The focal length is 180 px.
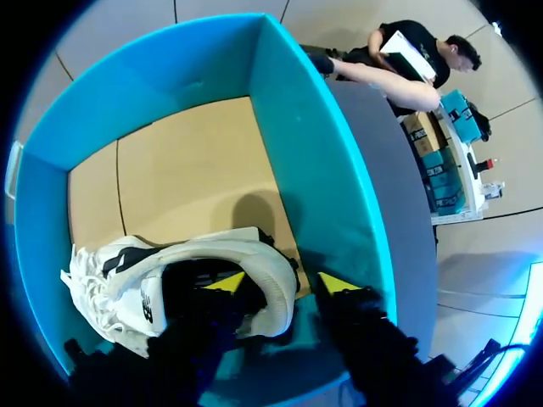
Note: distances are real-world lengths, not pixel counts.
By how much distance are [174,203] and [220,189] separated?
5.9cm

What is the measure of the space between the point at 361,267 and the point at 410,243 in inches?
9.91

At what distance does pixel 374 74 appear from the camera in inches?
19.16

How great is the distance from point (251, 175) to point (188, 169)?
7.8 cm

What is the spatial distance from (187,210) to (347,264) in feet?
0.570

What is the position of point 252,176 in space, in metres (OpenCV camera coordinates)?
(-0.037, -0.038, 0.208)

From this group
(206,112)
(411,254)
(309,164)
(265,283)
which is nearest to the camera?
(265,283)

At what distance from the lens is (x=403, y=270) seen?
0.256 meters

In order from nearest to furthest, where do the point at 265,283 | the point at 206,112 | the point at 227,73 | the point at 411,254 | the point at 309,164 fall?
the point at 265,283
the point at 309,164
the point at 227,73
the point at 206,112
the point at 411,254

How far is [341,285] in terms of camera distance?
0.092 metres

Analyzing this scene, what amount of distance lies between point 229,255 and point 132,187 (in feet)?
0.600

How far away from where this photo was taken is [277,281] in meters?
0.086

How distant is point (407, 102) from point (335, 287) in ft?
2.563

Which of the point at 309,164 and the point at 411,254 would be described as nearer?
the point at 309,164

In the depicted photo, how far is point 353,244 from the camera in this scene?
0.344 ft

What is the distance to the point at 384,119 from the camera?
0.969 feet

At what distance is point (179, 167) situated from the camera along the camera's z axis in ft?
0.609

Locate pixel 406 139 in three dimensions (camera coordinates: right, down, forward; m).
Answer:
(0.275, -0.154, 0.307)

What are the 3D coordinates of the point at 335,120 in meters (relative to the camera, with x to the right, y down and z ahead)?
(0.029, -0.048, 0.087)

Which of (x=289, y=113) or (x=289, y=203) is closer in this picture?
(x=289, y=113)

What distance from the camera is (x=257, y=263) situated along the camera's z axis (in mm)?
92

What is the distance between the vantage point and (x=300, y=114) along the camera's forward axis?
0.377 feet

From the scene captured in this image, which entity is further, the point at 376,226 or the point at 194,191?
the point at 194,191
